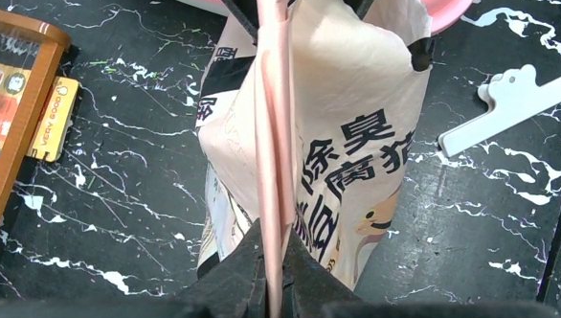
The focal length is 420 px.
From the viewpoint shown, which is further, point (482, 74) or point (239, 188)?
point (482, 74)

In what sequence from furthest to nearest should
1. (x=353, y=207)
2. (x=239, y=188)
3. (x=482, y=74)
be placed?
1. (x=482, y=74)
2. (x=353, y=207)
3. (x=239, y=188)

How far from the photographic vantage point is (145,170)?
380mm

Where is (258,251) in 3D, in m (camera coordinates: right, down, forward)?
(-0.006, 0.025, 0.110)

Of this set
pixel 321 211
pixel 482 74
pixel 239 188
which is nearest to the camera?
pixel 239 188

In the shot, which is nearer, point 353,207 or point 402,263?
point 353,207

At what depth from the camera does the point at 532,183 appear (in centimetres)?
35.4

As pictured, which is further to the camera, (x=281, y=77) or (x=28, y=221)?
(x=28, y=221)

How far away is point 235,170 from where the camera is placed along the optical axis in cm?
15.5

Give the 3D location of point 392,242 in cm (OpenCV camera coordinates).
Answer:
(9.7, 7.2, 35.3)

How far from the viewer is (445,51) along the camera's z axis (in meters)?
0.38

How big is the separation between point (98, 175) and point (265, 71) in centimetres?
33.3

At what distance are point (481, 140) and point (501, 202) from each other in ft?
0.18

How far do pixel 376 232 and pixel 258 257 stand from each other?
0.545 ft

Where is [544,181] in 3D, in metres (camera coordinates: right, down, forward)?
(0.228, 0.020, 0.354)

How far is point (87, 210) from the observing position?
377 mm

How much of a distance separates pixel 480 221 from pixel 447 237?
0.102 feet

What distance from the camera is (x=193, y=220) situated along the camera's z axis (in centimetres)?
36.8

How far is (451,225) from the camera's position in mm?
352

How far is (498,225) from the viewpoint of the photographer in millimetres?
349

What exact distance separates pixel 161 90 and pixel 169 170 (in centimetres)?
7.7

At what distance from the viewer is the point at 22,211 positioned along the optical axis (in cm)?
38.1

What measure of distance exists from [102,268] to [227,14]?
0.25 meters
